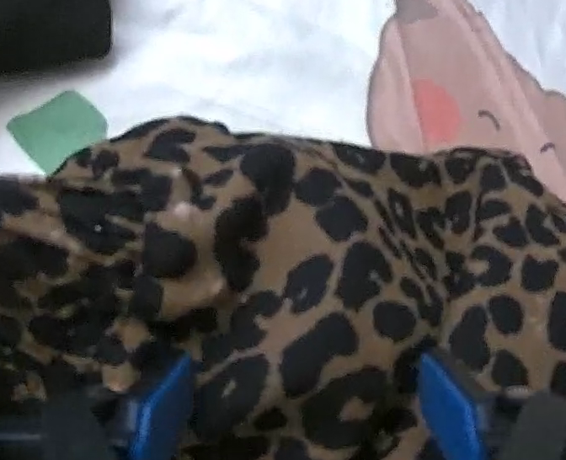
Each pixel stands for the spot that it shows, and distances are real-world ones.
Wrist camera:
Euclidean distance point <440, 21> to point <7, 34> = 0.24 meters
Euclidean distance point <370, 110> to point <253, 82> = 0.06 meters
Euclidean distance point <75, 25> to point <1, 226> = 0.15 meters
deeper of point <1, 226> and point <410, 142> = point <410, 142>
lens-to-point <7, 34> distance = 0.23 meters
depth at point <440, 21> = 0.35 meters
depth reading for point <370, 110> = 0.30 meters
